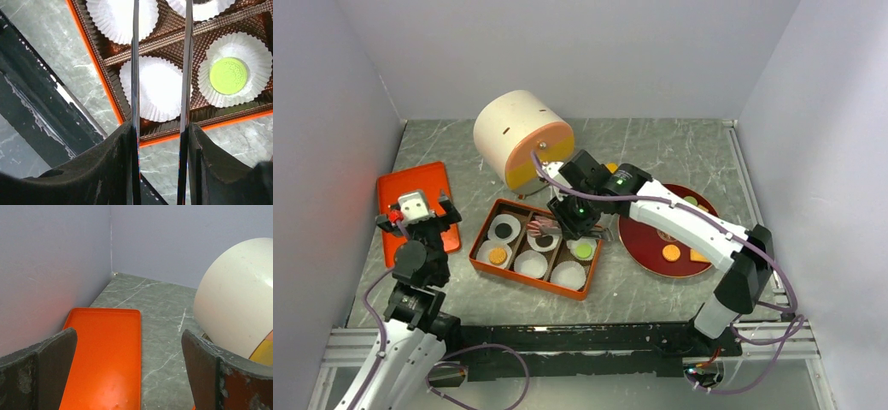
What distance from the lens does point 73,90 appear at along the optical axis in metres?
0.372

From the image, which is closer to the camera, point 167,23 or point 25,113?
point 167,23

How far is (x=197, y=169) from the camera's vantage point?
0.312ft

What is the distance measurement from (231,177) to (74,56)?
32.0cm

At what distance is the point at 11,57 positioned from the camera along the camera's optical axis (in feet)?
1.248

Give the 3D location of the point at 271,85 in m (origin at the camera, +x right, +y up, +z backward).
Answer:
(0.157, 0.019, -0.268)

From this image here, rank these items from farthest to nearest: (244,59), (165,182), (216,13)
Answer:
(165,182) → (244,59) → (216,13)

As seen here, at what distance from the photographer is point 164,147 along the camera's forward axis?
36.1cm

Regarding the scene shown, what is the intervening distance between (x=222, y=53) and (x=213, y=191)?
24.9 centimetres

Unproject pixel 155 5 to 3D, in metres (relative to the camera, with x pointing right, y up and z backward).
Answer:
(0.022, 0.109, -0.277)

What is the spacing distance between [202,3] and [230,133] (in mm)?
173

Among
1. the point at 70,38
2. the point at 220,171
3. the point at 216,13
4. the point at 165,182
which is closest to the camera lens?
the point at 220,171

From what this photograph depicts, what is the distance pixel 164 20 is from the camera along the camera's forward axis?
0.946ft

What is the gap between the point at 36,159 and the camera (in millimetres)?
433

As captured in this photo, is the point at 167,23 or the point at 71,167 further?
the point at 167,23

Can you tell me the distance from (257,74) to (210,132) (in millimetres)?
102

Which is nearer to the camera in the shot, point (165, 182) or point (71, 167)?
point (71, 167)

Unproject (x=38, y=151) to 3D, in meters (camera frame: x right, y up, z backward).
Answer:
(-0.157, -0.079, -0.426)

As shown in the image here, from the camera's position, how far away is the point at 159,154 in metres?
0.367

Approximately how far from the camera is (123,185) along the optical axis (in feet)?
0.382

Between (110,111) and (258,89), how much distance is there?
0.668ft

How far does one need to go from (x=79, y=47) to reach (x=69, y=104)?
8.8 cm

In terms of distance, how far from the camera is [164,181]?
38.1cm
